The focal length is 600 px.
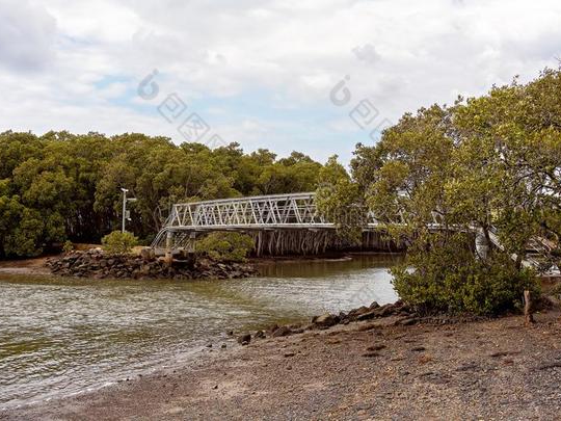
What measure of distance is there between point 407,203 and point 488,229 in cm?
268

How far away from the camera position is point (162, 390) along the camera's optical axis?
41.8ft

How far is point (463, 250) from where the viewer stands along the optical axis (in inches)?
741

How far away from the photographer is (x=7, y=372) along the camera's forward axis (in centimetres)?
1489

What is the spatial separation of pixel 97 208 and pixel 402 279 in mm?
49767

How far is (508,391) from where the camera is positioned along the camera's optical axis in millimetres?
10090

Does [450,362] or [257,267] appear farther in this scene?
[257,267]

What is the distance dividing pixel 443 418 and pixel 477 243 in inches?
508

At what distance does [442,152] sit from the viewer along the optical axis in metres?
18.8

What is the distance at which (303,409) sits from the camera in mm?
10339

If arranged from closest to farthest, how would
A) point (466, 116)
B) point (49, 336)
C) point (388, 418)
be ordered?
point (388, 418)
point (466, 116)
point (49, 336)

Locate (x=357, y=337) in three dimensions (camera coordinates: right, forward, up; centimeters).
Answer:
(223, 1717, -365)

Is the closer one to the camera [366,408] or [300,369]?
[366,408]

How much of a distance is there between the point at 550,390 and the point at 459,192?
20.7ft

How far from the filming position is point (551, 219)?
15025 mm

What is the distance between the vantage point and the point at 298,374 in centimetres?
1303

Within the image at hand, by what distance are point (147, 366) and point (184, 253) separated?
98.6ft

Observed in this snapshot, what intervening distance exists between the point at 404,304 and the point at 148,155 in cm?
4693

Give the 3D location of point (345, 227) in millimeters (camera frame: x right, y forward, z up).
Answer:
(2307, 21189, -591)

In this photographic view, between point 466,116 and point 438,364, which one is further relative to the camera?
point 466,116

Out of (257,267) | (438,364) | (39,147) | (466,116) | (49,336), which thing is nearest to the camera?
(438,364)

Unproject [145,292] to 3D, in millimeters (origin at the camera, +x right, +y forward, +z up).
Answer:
(-7646, 33791, -4664)

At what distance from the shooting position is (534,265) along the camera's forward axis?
59.6 ft
